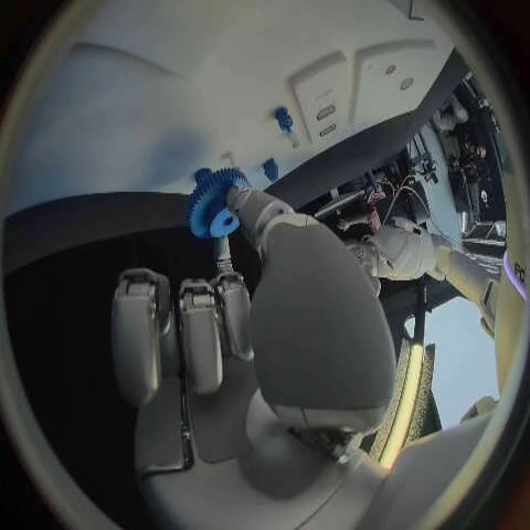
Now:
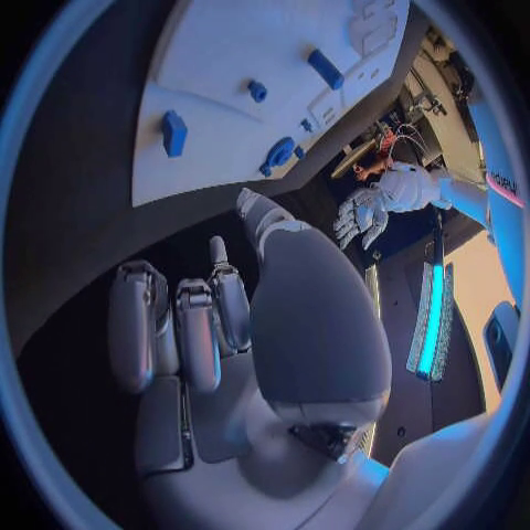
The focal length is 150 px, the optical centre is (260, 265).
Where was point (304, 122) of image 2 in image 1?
[280, 112]
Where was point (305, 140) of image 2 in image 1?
[281, 153]
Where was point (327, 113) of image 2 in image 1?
[324, 114]
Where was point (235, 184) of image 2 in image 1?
[159, 195]
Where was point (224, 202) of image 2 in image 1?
[148, 217]
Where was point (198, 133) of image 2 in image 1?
out of view
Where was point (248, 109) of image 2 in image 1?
out of view
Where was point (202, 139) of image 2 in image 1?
out of view
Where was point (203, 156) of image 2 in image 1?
out of view
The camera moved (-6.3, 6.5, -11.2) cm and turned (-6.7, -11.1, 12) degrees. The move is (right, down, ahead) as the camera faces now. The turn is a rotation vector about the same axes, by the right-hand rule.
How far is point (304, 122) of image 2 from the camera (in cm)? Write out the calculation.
Match in image 1: (280, 112)
Lens distortion: too large to triangulate
Estimated depth ≈ 20.8 cm
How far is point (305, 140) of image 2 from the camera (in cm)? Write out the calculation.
Match in image 1: (281, 153)
Lens distortion: too large to triangulate
Estimated depth ≈ 28.5 cm
